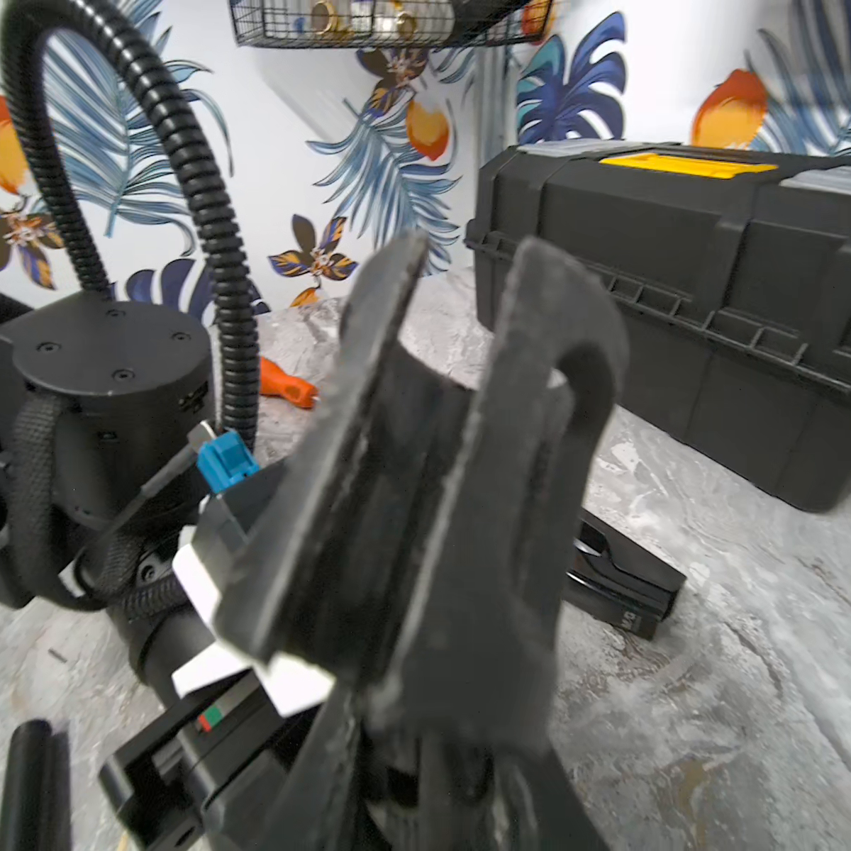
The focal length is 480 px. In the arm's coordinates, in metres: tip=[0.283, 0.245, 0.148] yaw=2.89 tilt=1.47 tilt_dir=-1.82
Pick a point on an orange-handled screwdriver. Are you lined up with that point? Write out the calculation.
Orange-handled screwdriver: at (293, 394)
Spot straight below the gripper: below the image
Error right in the image ≈ -0.140 m
Error up in the image ≈ 0.343 m
Image right, in the arm's axes = (cos(yaw), sin(yaw)) = (cos(2.89), sin(2.89)) = (-0.969, 0.249)
Image up, in the arm's axes = (-sin(yaw), cos(yaw)) = (-0.249, -0.969)
Move = error right · image right + error up · image up = -0.140 · (-0.969, 0.249) + 0.343 · (-0.249, -0.969) = (0.050, -0.367) m
New position = tip + move = (0.283, 0.245) + (0.050, -0.367) = (0.333, -0.122) m
Distance to move = √(0.050² + (-0.367)²) = 0.370 m
Lined up (within 0.02 m)? 0.370 ≥ 0.02, so no
